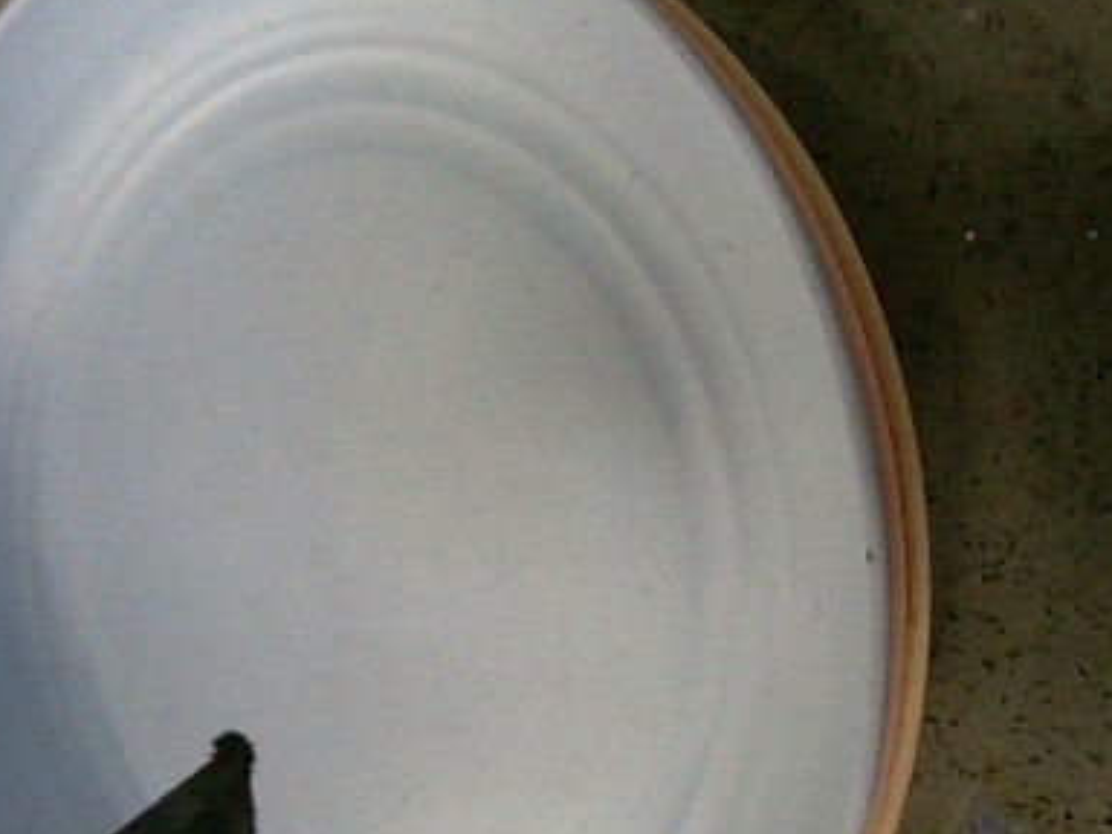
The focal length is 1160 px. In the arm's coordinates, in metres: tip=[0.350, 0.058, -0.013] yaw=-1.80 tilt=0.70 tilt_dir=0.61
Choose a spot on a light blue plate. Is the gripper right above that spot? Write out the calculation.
Light blue plate: at (354, 493)
Going straight down, the gripper lands at: (870, 701)
Error right in the picture ≈ -0.099 m
Error up in the picture ≈ 0.020 m
Picture right, in the arm's axes = (cos(yaw), sin(yaw)) = (cos(-1.80), sin(-1.80)) = (-0.227, -0.974)
Picture up, in the arm's axes = (-sin(yaw), cos(yaw)) = (0.974, -0.227)
Move = error right × picture right + error up × picture up = -0.099 × (-0.227, -0.974) + 0.020 × (0.974, -0.227) = (0.042, 0.092) m
New position = tip + move = (0.350, 0.058) + (0.042, 0.092) = (0.392, 0.150) m
Distance to move = √(0.042² + 0.092²) = 0.101 m
Lined up (within 0.02 m)? 0.101 ≥ 0.02, so no
